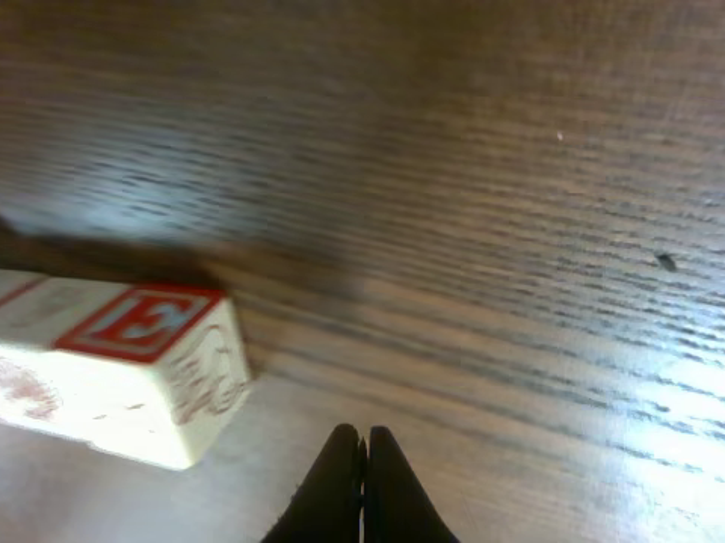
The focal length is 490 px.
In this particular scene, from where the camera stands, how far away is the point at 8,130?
12.2cm

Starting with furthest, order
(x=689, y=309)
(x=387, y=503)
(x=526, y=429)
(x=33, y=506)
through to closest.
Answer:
(x=33, y=506)
(x=526, y=429)
(x=689, y=309)
(x=387, y=503)

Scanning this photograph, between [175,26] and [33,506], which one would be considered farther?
[33,506]

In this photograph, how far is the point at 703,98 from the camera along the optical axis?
0.242 feet

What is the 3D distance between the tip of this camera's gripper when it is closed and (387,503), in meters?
0.032

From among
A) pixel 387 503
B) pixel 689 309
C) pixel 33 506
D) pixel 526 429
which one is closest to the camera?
pixel 387 503

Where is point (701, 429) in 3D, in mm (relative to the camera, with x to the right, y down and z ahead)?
(68, 32, 99)

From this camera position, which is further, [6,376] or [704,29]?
[6,376]

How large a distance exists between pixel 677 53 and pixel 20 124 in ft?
0.459

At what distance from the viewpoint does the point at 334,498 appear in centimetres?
6.5

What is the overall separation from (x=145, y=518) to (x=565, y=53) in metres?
0.217

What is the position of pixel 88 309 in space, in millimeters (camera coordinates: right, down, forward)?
(-67, 9, 119)

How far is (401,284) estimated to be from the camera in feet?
0.347

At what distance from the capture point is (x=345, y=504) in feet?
0.211

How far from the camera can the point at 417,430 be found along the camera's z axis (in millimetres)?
124

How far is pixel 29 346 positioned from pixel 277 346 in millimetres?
56

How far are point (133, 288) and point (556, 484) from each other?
0.117 metres

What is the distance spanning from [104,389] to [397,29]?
94 mm

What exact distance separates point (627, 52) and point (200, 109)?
0.259 ft

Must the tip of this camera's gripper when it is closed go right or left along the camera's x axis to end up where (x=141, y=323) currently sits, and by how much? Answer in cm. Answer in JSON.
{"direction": "left", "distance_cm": 5.0}

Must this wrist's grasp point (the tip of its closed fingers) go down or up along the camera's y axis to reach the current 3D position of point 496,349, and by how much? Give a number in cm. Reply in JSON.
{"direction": "up", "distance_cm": 1.8}

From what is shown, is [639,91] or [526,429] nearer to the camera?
[639,91]

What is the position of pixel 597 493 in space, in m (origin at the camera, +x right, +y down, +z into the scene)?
(0.055, 0.053, 0.115)

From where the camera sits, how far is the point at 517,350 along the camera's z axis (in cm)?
10.4

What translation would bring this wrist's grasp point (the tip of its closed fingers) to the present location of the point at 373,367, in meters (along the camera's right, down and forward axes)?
(0.003, -0.011, 0.024)

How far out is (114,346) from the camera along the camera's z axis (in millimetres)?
105

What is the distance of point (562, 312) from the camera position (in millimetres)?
97
